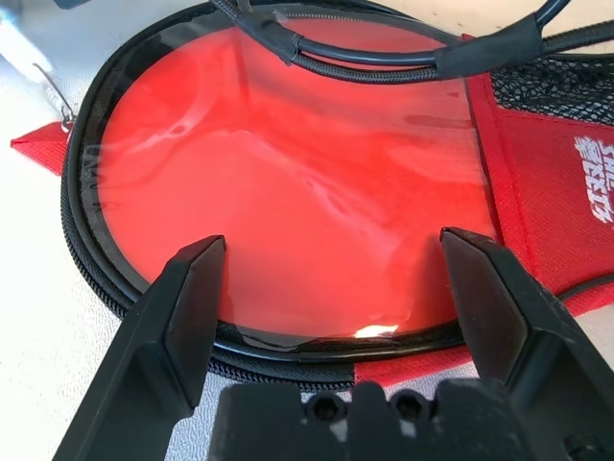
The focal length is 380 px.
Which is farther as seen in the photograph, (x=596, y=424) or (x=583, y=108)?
(x=583, y=108)

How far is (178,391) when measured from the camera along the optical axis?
0.278 feet

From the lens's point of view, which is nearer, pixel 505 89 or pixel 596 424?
pixel 596 424

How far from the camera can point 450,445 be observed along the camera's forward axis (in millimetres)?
54

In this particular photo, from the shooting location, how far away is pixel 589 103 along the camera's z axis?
169mm

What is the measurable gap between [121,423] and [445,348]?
0.287ft

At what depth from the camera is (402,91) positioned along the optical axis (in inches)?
6.86

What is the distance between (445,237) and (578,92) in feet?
0.38

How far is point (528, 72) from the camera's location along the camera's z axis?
180 millimetres

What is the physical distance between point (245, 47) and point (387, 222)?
0.11m

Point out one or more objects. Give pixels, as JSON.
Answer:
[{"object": "clear glossy window", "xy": [288, 183]}]

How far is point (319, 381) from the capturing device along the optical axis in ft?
0.35

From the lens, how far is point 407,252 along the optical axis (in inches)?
5.15

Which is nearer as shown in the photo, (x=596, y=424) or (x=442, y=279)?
(x=596, y=424)

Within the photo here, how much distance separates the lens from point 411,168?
0.15 meters

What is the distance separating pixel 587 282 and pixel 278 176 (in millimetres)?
114

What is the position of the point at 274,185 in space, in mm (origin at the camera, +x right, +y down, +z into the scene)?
(-12, -18, 143)

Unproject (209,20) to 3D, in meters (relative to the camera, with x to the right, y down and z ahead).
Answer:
(-0.049, -0.107, 0.190)
